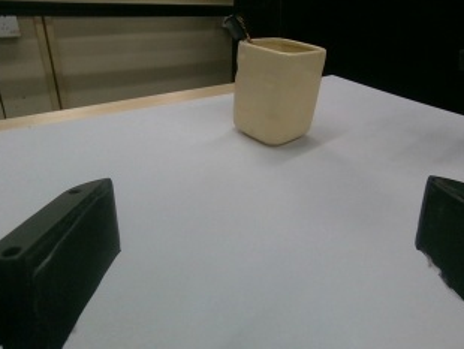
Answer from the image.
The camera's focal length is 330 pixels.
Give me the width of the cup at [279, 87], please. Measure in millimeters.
98
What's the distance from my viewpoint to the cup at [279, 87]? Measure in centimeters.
34.8
